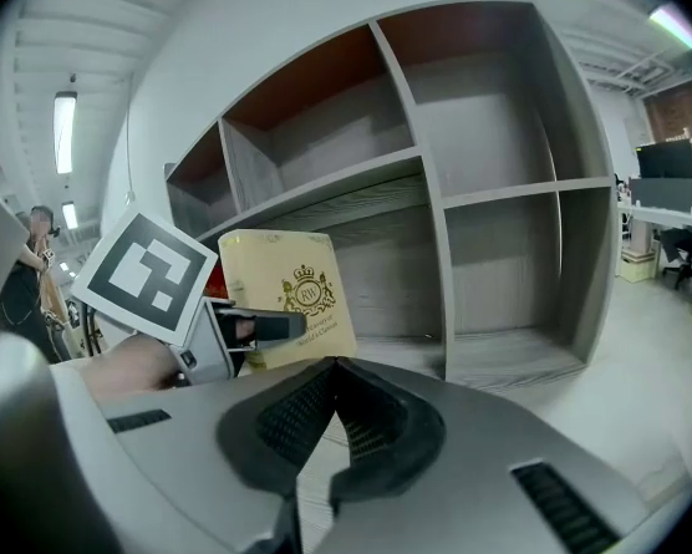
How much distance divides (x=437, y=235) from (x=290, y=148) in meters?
0.34

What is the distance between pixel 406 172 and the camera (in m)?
0.24

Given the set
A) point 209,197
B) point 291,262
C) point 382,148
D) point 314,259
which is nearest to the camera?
point 291,262

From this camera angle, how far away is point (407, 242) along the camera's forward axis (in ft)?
1.07

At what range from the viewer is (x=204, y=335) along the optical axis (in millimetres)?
95

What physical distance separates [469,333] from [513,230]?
208mm

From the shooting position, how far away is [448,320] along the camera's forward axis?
0.22 meters

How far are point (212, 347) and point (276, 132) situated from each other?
43.1 cm

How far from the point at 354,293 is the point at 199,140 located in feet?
1.52

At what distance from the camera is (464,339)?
1.061 ft

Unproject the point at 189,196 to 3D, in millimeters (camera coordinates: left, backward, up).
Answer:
(450, -416, 226)

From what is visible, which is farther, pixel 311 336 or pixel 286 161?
pixel 286 161

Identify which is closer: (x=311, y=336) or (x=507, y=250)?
(x=311, y=336)

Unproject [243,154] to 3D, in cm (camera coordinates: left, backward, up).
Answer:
(19.0, -27.9, 22.3)

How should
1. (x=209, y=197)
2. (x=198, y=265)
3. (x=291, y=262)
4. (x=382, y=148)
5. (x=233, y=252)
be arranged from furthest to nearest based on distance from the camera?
(x=209, y=197)
(x=382, y=148)
(x=291, y=262)
(x=233, y=252)
(x=198, y=265)

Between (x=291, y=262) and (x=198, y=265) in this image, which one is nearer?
(x=198, y=265)

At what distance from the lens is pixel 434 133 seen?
0.792 ft

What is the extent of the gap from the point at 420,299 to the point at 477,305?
110 mm

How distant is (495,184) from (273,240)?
34.3 centimetres

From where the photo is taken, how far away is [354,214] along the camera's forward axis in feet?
1.08

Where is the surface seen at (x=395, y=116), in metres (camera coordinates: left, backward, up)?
(-0.085, -0.249, 0.270)

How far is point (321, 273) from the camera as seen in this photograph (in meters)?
0.24

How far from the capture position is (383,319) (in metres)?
0.40
